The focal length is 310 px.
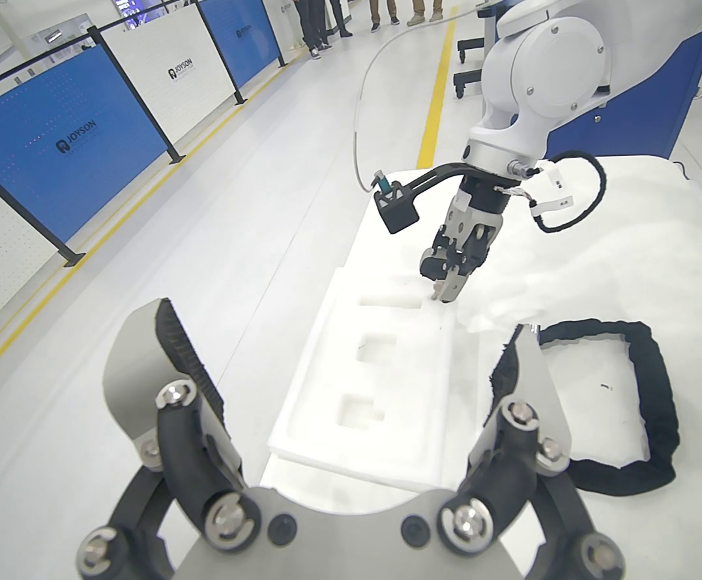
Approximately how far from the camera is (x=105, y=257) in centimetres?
228.0

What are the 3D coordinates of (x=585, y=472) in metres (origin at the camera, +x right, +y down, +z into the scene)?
(0.231, 0.178, 0.282)

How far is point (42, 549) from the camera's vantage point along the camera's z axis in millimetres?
983

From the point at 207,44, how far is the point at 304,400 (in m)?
4.564

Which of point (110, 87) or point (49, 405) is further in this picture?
point (110, 87)

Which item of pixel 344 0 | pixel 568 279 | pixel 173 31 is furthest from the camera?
pixel 344 0

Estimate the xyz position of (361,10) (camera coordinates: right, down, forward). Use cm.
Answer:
(20.0, -535.8, 604.1)

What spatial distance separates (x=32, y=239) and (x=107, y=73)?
1.518 metres

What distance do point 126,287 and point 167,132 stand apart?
200.4 centimetres

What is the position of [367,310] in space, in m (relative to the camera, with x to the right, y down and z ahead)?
(0.026, 0.031, 0.476)

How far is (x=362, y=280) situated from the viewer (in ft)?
1.851

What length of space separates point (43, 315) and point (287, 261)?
5.871 ft

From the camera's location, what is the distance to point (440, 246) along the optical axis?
1.316ft

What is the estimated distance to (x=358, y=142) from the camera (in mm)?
2419

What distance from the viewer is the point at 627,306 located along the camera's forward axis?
40.6 centimetres

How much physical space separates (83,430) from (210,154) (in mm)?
2707

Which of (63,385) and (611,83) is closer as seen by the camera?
(611,83)

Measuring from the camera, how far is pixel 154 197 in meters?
2.797

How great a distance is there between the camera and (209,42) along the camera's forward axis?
3550 millimetres

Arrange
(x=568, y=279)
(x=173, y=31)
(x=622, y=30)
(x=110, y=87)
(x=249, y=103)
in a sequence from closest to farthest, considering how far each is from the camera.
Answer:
1. (x=622, y=30)
2. (x=568, y=279)
3. (x=110, y=87)
4. (x=173, y=31)
5. (x=249, y=103)

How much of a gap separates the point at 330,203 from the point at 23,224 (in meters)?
2.164

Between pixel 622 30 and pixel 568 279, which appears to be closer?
pixel 622 30

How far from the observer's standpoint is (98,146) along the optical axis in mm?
2514
